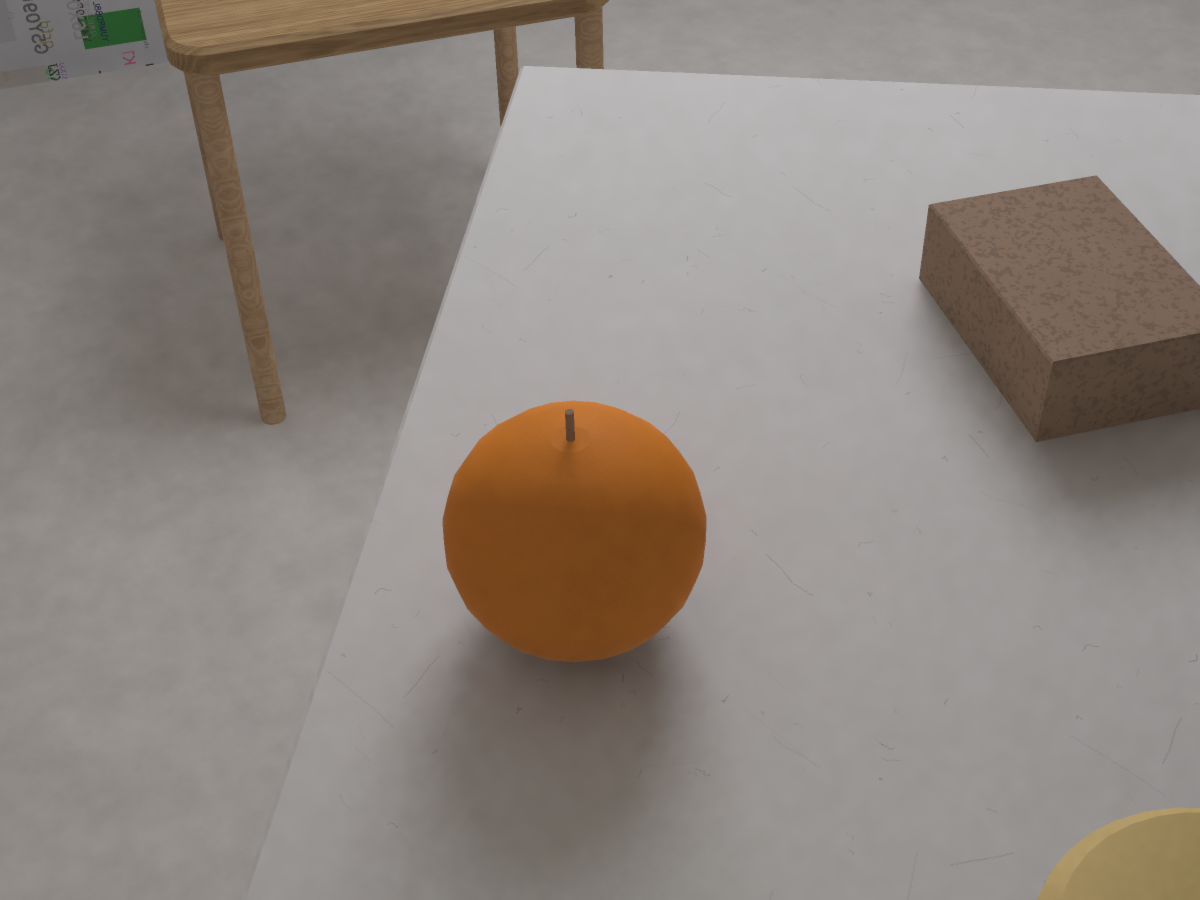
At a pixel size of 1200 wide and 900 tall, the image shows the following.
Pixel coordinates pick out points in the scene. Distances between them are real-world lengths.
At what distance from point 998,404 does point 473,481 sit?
0.700ft

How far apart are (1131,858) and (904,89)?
1.648 feet

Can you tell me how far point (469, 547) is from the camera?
18.04 inches

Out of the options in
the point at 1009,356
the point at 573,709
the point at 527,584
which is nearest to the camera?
the point at 527,584

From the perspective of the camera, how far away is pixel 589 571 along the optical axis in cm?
44.6

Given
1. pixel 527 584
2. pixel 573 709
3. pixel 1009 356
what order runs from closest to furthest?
pixel 527 584 → pixel 573 709 → pixel 1009 356

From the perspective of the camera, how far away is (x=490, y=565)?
1.487 ft

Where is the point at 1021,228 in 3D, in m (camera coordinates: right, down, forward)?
(0.155, -0.081, 0.597)

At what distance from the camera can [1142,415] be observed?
0.567m

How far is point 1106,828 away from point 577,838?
169 mm

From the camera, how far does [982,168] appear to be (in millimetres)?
695

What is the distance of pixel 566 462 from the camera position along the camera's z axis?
17.85 inches

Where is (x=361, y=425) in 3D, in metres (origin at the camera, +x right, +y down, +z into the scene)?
(-0.265, -0.027, 1.806)

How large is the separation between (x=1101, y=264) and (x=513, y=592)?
0.859 ft

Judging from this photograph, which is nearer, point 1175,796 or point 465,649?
point 1175,796

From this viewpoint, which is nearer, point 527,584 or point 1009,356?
point 527,584

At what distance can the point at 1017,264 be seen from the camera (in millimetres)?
581

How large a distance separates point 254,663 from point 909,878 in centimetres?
119.2

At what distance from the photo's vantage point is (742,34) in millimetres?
2470

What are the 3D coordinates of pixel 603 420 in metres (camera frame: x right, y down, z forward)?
(0.001, -0.008, 0.468)

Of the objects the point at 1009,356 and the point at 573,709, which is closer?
the point at 573,709

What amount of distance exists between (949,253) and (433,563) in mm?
227

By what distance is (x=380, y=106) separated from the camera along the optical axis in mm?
2331
